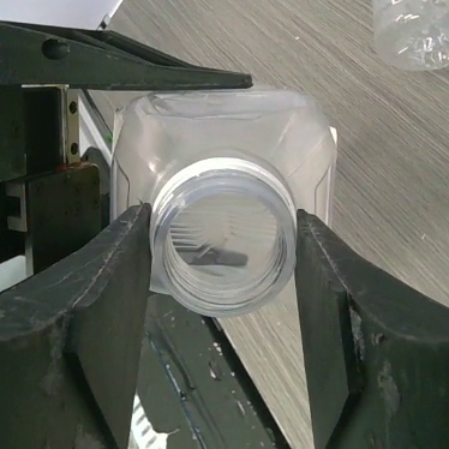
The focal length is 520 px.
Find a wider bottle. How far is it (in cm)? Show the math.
Pixel: (225, 154)
Edge pixels: (223, 91), (223, 316)
Span in pixels = 316 - 91 = 225 px
Real span ≈ 7.5 cm
Depth = focal length * real span / span in pixels = 520 * 7.5 / 225 = 17.3 cm
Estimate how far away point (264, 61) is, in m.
0.471
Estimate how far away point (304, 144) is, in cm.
17.1
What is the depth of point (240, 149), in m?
0.166
